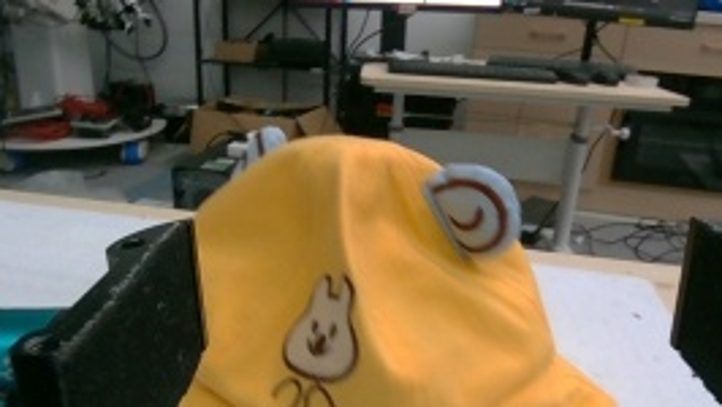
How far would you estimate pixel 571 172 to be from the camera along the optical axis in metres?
1.873

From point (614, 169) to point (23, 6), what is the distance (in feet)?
8.727

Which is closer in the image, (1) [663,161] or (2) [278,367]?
(2) [278,367]

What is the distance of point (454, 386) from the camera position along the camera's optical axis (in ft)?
0.693

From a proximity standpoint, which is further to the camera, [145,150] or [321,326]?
[145,150]

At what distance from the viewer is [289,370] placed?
8.57 inches

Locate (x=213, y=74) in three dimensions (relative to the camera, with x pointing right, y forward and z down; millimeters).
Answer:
(-826, 3347, -720)

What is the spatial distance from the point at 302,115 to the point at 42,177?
3.825ft

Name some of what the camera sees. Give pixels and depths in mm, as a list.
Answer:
- hat [378, 354]: 199 mm

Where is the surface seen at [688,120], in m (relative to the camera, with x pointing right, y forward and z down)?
(1.359, 2.414, -0.343)

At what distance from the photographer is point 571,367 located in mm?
259

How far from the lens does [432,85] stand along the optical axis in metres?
1.425

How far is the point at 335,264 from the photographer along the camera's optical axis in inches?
8.80

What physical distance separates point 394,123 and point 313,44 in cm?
144.9

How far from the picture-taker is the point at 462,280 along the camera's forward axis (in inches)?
9.54

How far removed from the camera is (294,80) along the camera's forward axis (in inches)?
128.64

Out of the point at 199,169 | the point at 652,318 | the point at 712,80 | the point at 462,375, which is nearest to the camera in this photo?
the point at 462,375

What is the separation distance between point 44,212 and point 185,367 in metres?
0.453
